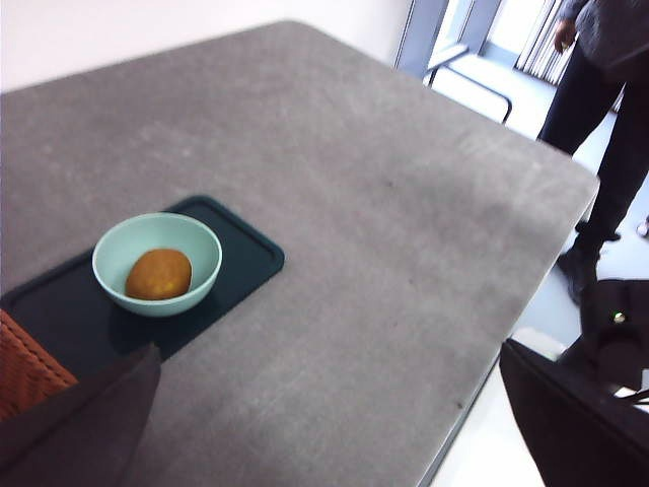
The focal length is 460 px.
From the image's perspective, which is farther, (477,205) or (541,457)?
(477,205)

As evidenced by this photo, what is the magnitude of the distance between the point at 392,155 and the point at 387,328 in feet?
1.17

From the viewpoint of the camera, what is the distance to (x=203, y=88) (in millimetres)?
821

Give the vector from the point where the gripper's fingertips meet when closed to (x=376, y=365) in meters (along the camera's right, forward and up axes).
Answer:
(0.046, 0.366, -0.100)

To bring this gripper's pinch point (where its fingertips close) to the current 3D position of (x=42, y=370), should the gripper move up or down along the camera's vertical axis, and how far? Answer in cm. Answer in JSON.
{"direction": "down", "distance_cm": 6.8}

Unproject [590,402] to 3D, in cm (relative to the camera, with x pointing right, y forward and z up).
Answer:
(4.9, 8.8, -3.0)

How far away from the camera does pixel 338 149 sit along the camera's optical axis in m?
0.77

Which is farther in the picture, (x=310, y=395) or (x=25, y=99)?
(x=25, y=99)

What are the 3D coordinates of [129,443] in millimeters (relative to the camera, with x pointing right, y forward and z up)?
(-47, 108, -47)

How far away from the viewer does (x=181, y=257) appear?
0.49 meters

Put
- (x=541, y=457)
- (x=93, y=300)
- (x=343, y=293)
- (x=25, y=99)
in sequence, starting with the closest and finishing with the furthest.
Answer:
1. (x=541, y=457)
2. (x=93, y=300)
3. (x=343, y=293)
4. (x=25, y=99)

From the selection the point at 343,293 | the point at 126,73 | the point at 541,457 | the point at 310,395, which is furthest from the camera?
the point at 126,73

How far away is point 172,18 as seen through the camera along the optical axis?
34.91 inches

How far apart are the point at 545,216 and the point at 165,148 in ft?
1.96

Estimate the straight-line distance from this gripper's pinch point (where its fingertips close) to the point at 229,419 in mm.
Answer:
338

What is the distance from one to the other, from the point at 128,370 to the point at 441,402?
1.385 ft

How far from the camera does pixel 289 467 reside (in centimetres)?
40.1

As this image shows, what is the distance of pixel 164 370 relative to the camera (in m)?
0.44

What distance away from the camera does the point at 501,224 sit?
2.309ft

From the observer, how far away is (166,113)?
2.447 feet

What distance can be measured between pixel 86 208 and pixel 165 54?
0.45m

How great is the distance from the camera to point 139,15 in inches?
32.62

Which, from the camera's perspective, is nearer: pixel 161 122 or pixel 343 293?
pixel 343 293

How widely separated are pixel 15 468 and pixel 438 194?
2.299 ft

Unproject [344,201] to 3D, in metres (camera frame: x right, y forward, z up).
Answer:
(0.018, 0.674, 0.063)

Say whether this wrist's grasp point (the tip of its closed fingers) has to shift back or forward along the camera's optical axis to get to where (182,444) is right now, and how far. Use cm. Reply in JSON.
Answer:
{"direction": "forward", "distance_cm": 27.5}

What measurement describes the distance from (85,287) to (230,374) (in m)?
0.19
